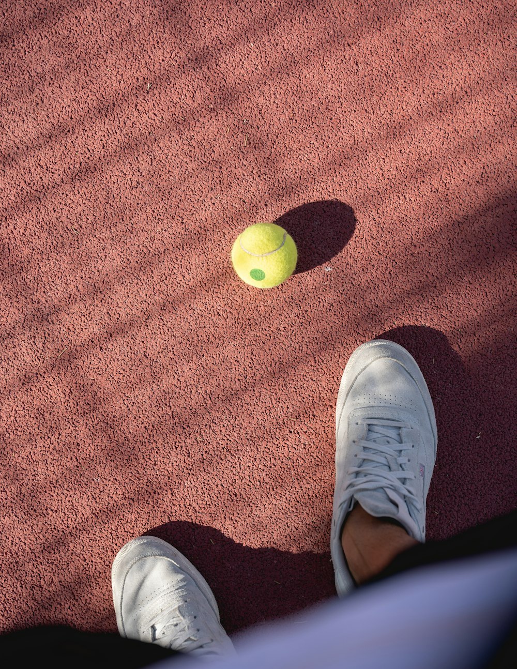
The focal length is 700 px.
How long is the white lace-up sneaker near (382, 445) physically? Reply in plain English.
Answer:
The length of the white lace-up sneaker near (382, 445) is about 0.259 meters.
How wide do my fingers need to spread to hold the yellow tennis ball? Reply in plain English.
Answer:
For the yellow tennis ball, the width is 0.066 meters.
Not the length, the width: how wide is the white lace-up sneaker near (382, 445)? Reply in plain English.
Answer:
From the image, the width of the white lace-up sneaker near (382, 445) is estimated at 0.103 meters.
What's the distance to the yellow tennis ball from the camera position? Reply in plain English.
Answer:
The range from the camera to the yellow tennis ball is 0.698 meters.
